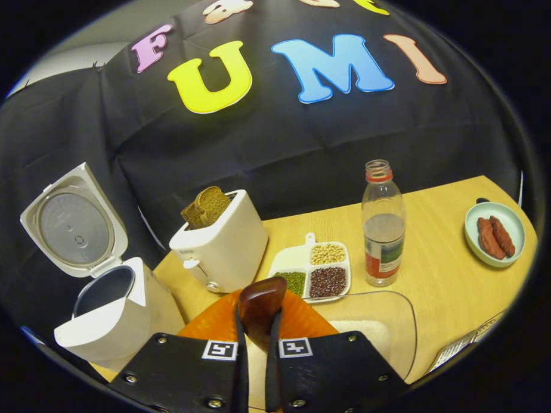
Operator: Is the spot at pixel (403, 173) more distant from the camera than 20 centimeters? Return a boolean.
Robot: True
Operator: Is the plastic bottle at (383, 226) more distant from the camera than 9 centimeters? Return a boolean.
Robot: True
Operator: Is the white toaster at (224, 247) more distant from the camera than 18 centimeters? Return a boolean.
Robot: True
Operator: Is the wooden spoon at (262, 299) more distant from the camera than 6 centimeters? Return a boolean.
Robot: True
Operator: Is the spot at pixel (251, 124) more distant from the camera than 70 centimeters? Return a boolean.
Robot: False
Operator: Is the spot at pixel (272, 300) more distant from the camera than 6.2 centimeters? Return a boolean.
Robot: True
